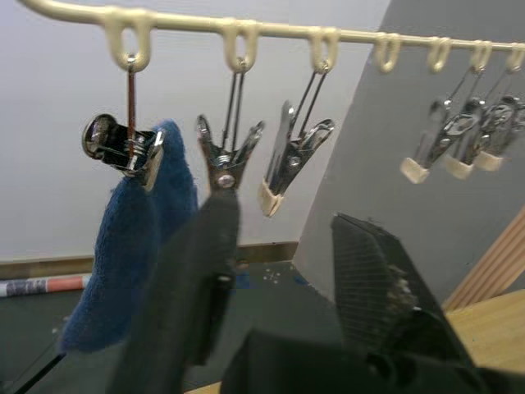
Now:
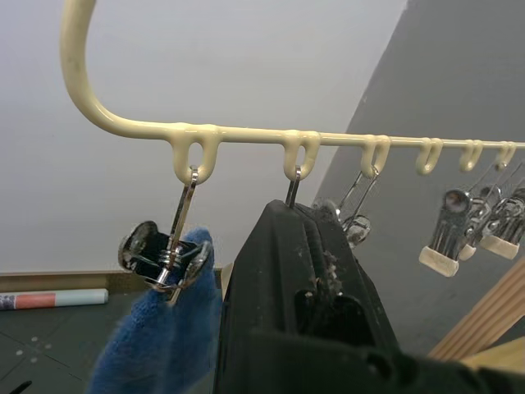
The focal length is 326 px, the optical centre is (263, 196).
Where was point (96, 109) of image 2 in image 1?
moved
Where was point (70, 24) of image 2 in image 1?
out of view
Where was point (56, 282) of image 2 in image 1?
[81, 266]
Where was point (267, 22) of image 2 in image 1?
out of view
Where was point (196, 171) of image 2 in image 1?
moved
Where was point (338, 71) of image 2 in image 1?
hidden
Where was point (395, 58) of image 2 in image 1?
[395, 17]
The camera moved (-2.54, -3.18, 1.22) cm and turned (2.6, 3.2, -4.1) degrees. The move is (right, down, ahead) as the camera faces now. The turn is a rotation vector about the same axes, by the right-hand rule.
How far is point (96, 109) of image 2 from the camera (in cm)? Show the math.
Match in image 1: it moved, so can't triangulate
Estimated depth ≈ 8.8 cm
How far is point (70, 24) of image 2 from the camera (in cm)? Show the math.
Match in image 1: out of view, so can't triangulate
Estimated depth ≈ 7.9 cm
